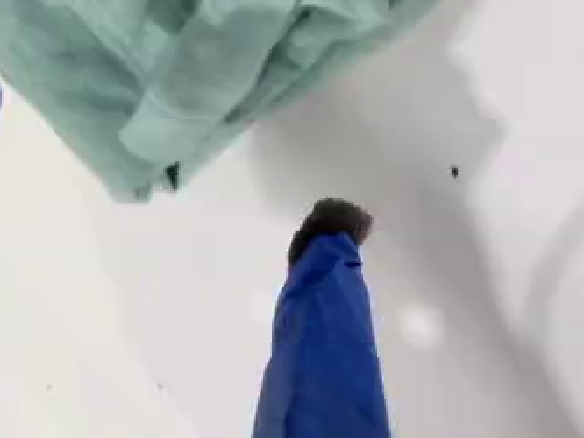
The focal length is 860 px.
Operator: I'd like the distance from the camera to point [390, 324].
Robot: Approx. 262 mm.
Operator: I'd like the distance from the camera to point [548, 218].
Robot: Approx. 236 mm.
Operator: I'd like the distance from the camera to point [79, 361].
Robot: Approx. 310 mm.
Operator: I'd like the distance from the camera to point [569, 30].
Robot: Approx. 220 mm.
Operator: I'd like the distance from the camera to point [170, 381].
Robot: Approx. 298 mm.
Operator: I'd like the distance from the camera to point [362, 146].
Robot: Approx. 248 mm.
